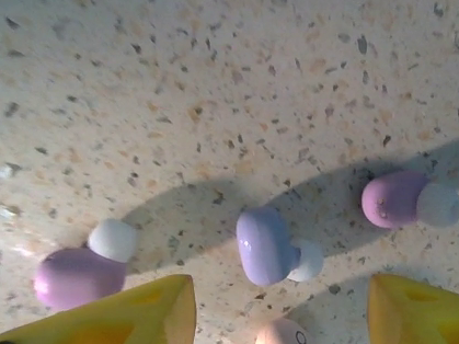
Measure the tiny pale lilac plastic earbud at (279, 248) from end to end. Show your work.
Real size ~ 1.9 cm
Opposite edges: (275, 209), (283, 279)
Size in pixels = sqrt((283 - 275)**2 + (279 - 209)**2) = 70 px
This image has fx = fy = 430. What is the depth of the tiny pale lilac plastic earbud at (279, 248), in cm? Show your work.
Depth = focal length * real size / size in pixels = 430 * 1.9 / 70 = 11.7 cm
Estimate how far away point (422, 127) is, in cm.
13.2
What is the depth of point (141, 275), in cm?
12.1
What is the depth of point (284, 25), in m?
0.12
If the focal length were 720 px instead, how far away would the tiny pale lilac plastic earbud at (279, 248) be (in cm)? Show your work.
Depth = focal length * real size / size in pixels = 720 * 1.9 / 70 = 19.5 cm
